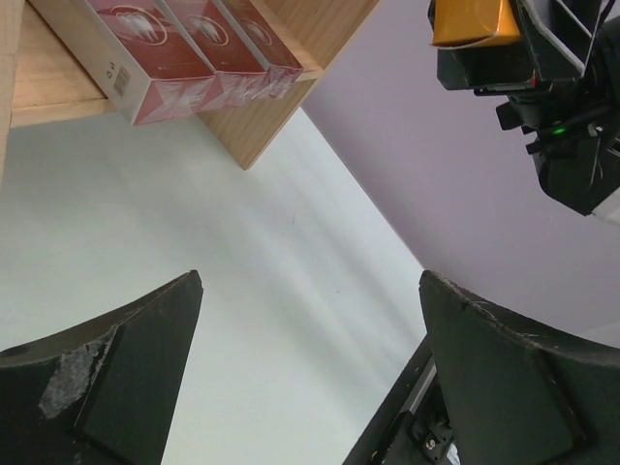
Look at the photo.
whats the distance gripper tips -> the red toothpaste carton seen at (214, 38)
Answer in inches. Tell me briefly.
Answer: The distance from the fingertips to the red toothpaste carton seen at (214, 38) is 9.3 inches.
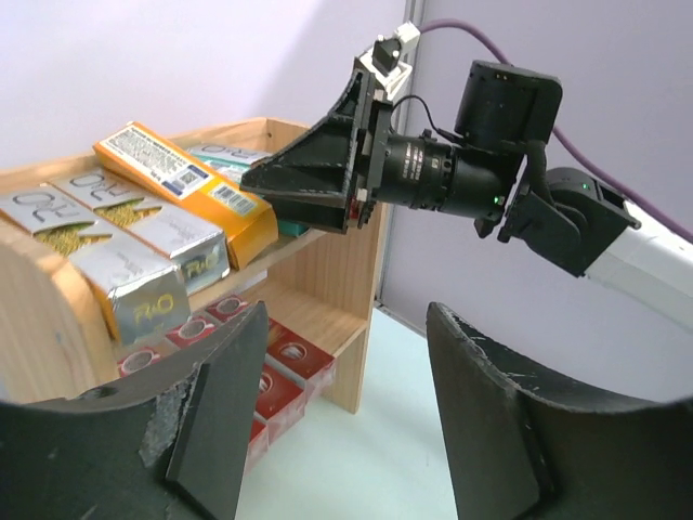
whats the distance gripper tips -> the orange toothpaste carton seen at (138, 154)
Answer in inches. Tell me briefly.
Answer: The distance from the fingertips to the orange toothpaste carton seen at (138, 154) is 13.3 inches.
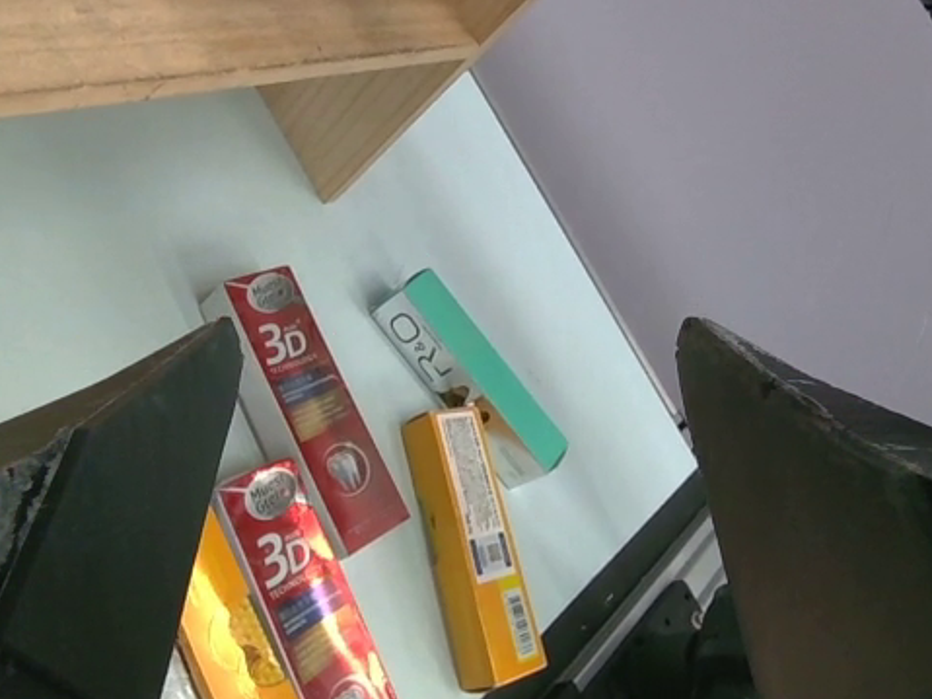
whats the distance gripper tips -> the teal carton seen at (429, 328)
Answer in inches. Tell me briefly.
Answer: The distance from the fingertips to the teal carton seen at (429, 328) is 17.6 inches.
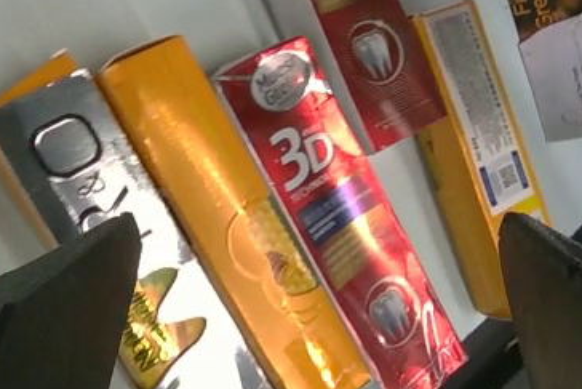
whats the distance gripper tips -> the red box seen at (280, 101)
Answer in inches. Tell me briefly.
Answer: The distance from the fingertips to the red box seen at (280, 101) is 6.4 inches.
